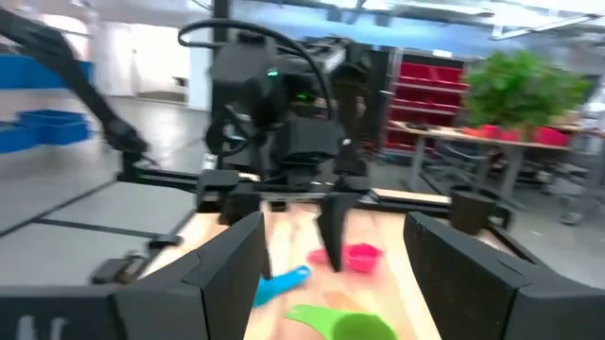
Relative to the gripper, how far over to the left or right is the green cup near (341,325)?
1.3 in right

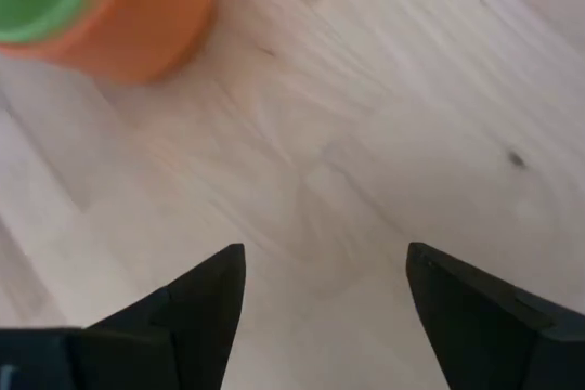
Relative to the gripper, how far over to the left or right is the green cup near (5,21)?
3.8 in left

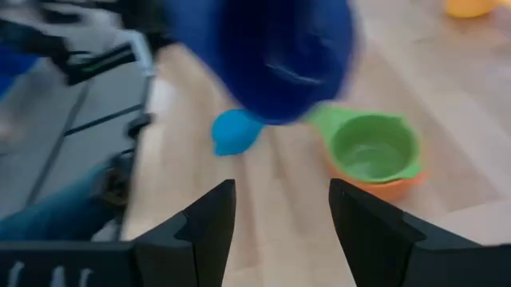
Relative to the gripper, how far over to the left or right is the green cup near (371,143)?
4.5 in right

